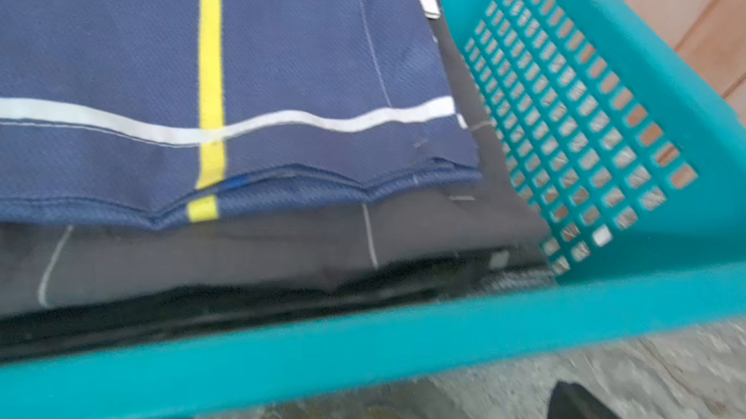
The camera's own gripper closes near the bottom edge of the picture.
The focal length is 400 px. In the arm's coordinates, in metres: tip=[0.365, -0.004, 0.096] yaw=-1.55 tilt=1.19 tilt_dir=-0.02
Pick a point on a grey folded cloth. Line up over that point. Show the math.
Grey folded cloth: pixel (258, 252)
Going straight down, the gripper lands at: (382, 406)
Gap right in the image ~ -0.041 m
Gap up in the image ~ 0.048 m
Image right, in the arm's axes = (cos(yaw), sin(yaw)) = (cos(-1.55), sin(-1.55)) = (0.021, -1.000)
Image up, in the arm's axes = (-sin(yaw), cos(yaw)) = (1.000, 0.021)
Move = gap right * image right + gap up * image up = -0.041 * (0.021, -1.000) + 0.048 * (1.000, 0.021) = (0.047, 0.042) m
Goal = tip + move = (0.365, -0.004) + (0.047, 0.042) = (0.412, 0.038) m
Distance to move = sqrt(0.047**2 + 0.042**2) = 0.063 m
Lined up before the move (within 0.02 m)? 0.063 >= 0.02, so no
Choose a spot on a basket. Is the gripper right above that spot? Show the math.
Basket: pixel (320, 356)
Going straight down, the gripper lands at: (382, 406)
Gap right in the image ~ -0.015 m
Gap up in the image ~ 0.003 m
Image right, in the arm's axes = (cos(yaw), sin(yaw)) = (cos(-1.55), sin(-1.55)) = (0.021, -1.000)
Image up, in the arm's axes = (-sin(yaw), cos(yaw)) = (1.000, 0.021)
Move = gap right * image right + gap up * image up = -0.015 * (0.021, -1.000) + 0.003 * (1.000, 0.021) = (0.003, 0.015) m
Goal = tip + move = (0.365, -0.004) + (0.003, 0.015) = (0.368, 0.011) m
Distance to move = sqrt(0.003**2 + 0.015**2) = 0.015 m
Lined up (within 0.02 m)? 0.015 < 0.02, so yes
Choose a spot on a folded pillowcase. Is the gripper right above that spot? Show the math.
Folded pillowcase: pixel (149, 63)
Going straight down, the gripper lands at: (382, 406)
Gap right in the image ~ -0.096 m
Gap up in the image ~ 0.114 m
Image right, in the arm's axes = (cos(yaw), sin(yaw)) = (cos(-1.55), sin(-1.55)) = (0.021, -1.000)
Image up, in the arm's axes = (-sin(yaw), cos(yaw)) = (1.000, 0.021)
Move = gap right * image right + gap up * image up = -0.096 * (0.021, -1.000) + 0.114 * (1.000, 0.021) = (0.112, 0.098) m
Goal = tip + move = (0.365, -0.004) + (0.112, 0.098) = (0.477, 0.094) m
Distance to move = sqrt(0.112**2 + 0.098**2) = 0.149 m
Lined up (within 0.02 m)? 0.149 >= 0.02, so no
